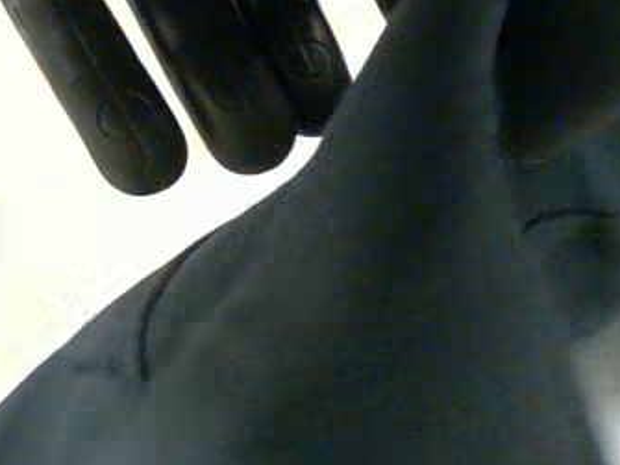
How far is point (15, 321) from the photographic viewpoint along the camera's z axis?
579 mm

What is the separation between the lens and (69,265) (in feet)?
1.941

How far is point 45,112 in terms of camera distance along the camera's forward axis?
1.854ft

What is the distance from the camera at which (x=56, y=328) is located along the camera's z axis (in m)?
0.590

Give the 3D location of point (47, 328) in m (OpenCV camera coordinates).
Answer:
(-0.208, 0.076, 0.590)

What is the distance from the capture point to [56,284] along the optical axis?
23.19 inches

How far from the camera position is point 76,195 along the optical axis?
58.6 cm

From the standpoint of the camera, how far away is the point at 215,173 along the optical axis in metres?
0.631

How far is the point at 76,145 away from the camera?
1.904 ft

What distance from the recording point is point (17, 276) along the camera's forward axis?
575 millimetres
